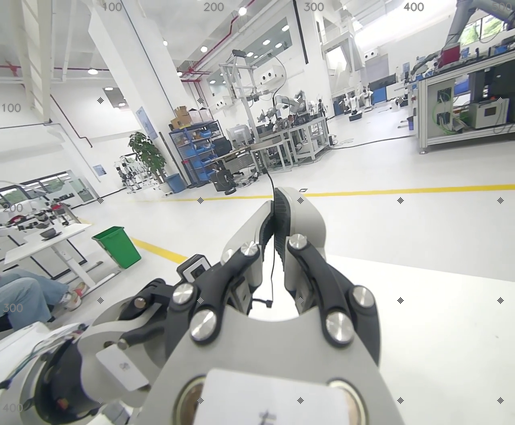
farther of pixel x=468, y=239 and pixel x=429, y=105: pixel x=429, y=105
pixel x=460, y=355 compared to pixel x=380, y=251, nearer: pixel x=460, y=355
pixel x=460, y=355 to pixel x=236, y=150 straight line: 4.04m
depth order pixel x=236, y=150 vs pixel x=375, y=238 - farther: pixel x=236, y=150
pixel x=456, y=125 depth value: 2.22m
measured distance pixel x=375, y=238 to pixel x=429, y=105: 2.07m
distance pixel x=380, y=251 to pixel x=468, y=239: 0.51m
